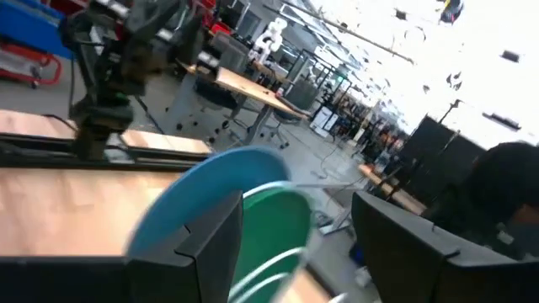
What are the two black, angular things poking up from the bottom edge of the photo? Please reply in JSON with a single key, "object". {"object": "gripper fingers"}
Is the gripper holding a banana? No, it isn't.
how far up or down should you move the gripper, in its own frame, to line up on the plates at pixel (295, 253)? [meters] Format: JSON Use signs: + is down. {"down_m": 0.203}
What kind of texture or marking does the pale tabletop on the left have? Light wood grain
